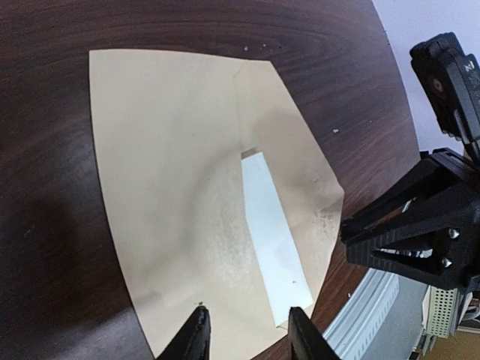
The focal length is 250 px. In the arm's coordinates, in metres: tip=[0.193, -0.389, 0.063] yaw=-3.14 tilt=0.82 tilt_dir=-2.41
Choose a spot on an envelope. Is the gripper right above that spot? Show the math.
Envelope: at (178, 118)
Going straight down, the gripper lands at: (187, 284)
Gap right in the image: about -0.009 m
Gap up in the image: about 0.096 m
Image right, in the arm's axes = (cos(yaw), sin(yaw)) = (cos(-3.14), sin(-3.14)) = (-1.000, -0.002)
Image up, in the arm's axes = (-sin(yaw), cos(yaw)) = (0.002, -1.000)
Move = gap right * image right + gap up * image up = -0.009 * (-1.000, -0.002) + 0.096 * (0.002, -1.000) = (0.009, -0.096) m
Goal = tip + move = (0.193, -0.389) + (0.009, -0.096) = (0.202, -0.485) m
Length of the move = sqrt(0.009^2 + (-0.096)^2) = 0.096 m
Lined up (within 0.02 m)? 0.096 >= 0.02, so no
